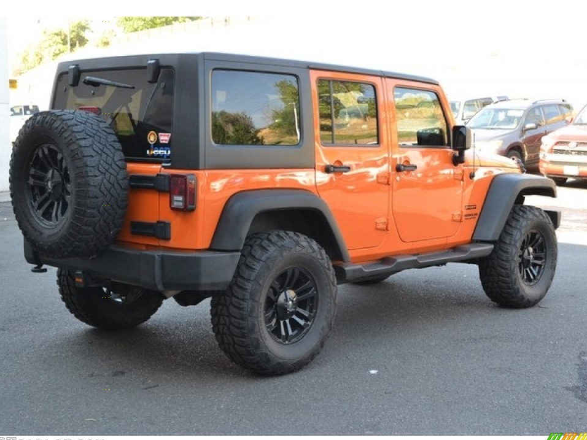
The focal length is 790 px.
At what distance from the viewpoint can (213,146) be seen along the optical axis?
4.49 metres

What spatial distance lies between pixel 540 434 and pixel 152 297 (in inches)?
114

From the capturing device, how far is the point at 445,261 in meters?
6.02

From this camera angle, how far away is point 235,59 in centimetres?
468

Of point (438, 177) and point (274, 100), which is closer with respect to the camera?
point (274, 100)

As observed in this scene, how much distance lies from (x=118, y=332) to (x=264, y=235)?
1664mm

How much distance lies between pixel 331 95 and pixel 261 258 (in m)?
1.34

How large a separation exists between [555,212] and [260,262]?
3614 mm

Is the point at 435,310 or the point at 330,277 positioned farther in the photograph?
the point at 435,310

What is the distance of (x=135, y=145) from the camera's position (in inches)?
185

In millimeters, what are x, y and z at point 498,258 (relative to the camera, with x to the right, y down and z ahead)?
(1688, 314, 6469)

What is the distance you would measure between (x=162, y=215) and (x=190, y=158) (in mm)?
373

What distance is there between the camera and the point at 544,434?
3.99 metres

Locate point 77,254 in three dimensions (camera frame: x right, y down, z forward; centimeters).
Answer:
(-124, 20, 451)

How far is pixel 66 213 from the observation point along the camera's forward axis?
14.5 ft

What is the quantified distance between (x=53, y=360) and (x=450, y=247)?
124 inches

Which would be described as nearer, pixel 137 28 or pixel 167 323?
pixel 167 323

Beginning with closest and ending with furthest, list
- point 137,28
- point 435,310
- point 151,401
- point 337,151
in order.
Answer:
point 151,401, point 337,151, point 435,310, point 137,28

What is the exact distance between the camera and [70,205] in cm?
436

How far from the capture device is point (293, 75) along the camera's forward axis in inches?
198

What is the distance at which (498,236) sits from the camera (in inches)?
253

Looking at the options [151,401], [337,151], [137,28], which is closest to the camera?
[151,401]

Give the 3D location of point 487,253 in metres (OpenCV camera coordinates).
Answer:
(1.57, 0.27, 6.34)
